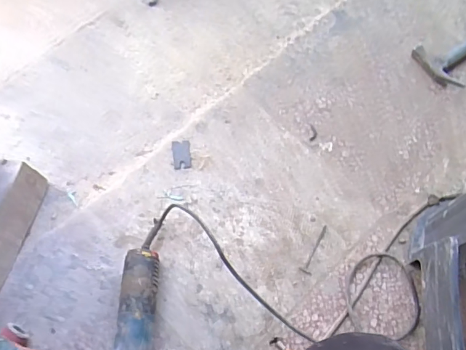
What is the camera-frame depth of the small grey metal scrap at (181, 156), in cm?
80.6
